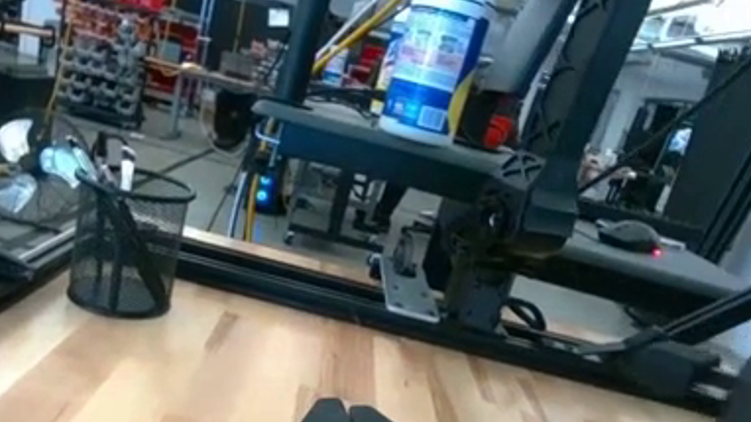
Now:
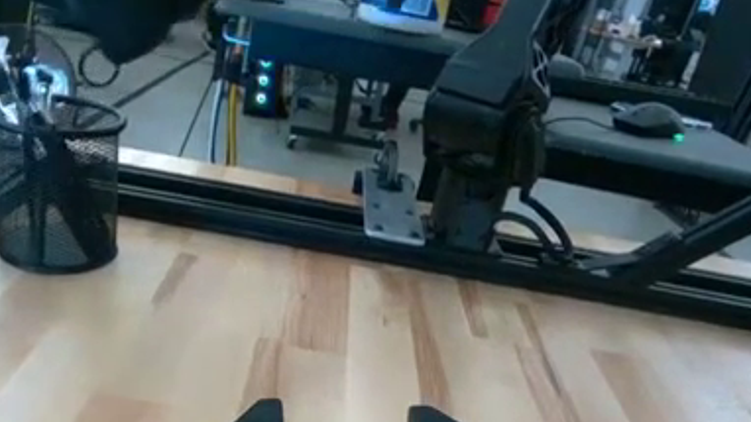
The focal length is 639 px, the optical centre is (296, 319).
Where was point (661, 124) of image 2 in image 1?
[641, 240]
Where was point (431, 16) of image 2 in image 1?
[443, 131]
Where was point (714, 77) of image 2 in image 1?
[686, 207]
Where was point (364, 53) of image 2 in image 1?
[383, 159]
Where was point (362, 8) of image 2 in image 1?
[383, 120]
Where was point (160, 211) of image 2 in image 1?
[205, 274]
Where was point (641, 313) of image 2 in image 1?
[628, 395]
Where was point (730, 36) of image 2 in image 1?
[698, 174]
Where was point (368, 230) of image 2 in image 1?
[389, 306]
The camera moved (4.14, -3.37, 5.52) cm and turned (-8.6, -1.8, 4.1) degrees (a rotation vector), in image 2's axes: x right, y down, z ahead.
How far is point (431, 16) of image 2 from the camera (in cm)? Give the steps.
In image 1: (443, 131)
Lens distortion: small
Without the rotation = (443, 131) rotated by (8.6, 1.8, -4.1) degrees = (455, 7)
Shift in x = 455 - 431 = 24 px
Pixels from centre = 455 - 296 = 159 px
Depth = (focal length * move right - pixels from centre * move ahead) / shift = (639 * 4.14 - 159 * 5.52) / 24 = (2645.46 - 877.68) / 24 = 1767.78 / 24 = 73.7 cm
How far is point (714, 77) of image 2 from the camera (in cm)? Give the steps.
In image 1: (686, 207)
Lens distortion: small
Without the rotation = (686, 207) rotated by (8.6, 1.8, -4.1) degrees = (719, 71)
Shift in y = 71 - 77 = -6 px, too small to triangulate
Estimated depth ≈ 339.8 cm
